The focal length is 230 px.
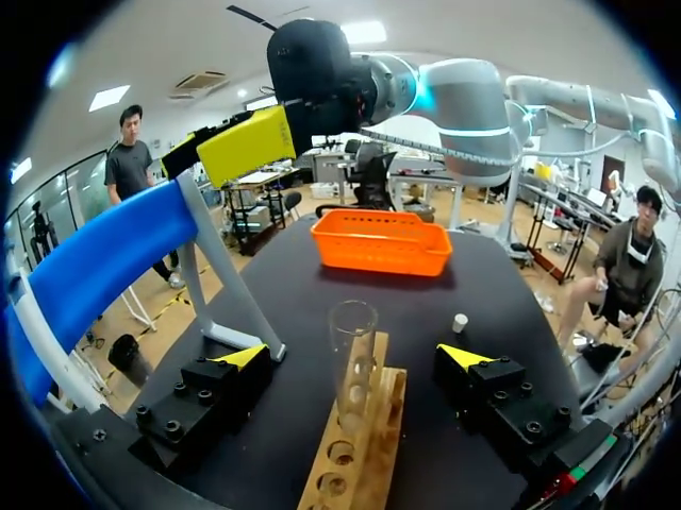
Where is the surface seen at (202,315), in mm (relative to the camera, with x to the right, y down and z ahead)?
(-240, 80, 300)

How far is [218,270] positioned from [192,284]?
90 millimetres

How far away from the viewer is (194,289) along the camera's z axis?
10.60 inches

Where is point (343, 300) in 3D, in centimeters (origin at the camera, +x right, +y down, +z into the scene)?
(-1.6, 6.3, 41.1)

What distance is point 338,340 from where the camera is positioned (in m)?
0.089

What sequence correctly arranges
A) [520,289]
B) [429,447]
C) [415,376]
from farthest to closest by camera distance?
1. [520,289]
2. [415,376]
3. [429,447]

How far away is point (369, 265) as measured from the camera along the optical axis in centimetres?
47.7

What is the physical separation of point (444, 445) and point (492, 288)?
34.4 cm

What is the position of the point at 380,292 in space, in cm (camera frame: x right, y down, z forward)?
(5.4, 5.2, 42.6)

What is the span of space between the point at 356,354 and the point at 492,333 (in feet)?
1.091

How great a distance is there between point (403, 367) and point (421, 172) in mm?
1703

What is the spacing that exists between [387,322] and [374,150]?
284.2cm

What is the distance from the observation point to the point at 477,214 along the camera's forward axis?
10.179ft

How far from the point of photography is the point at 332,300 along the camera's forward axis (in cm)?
41.2

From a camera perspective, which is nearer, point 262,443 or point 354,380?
point 354,380

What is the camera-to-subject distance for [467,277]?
0.454m

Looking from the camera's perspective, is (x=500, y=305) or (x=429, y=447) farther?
(x=500, y=305)

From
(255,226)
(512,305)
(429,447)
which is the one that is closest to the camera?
(429,447)

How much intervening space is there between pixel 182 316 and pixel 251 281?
4.907 feet

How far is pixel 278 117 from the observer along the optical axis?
7.6 cm

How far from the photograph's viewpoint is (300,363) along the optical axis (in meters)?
0.295

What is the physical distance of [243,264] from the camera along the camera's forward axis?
6.598 ft
